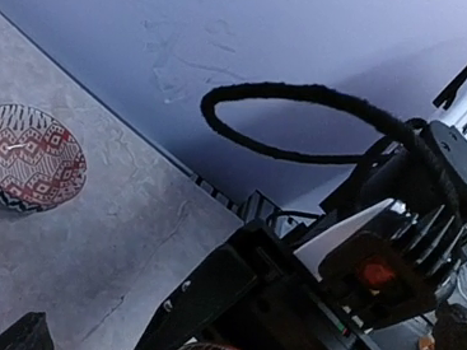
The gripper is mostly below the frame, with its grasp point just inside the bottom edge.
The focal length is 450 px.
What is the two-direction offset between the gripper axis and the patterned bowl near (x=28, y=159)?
0.215 m to the left, 0.141 m down.
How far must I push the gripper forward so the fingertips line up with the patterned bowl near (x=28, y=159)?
0.304 m.
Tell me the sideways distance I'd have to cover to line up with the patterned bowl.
0.215 m to the left.
